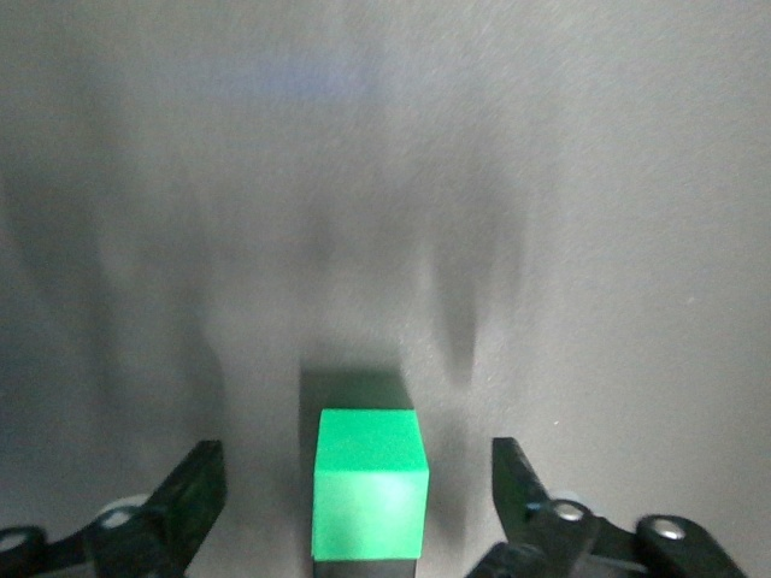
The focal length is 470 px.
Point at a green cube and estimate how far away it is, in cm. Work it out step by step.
Pixel: (369, 484)
Edges: (313, 485), (428, 485)
Apparent size = 428 - 313 = 115 px
Physical size ≈ 3.4 cm
Depth = focal length × physical size / apparent size = 470 × 3.4 / 115 = 13.9 cm
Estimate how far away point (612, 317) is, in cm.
17.0
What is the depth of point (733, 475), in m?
0.20
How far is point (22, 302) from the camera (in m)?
0.15
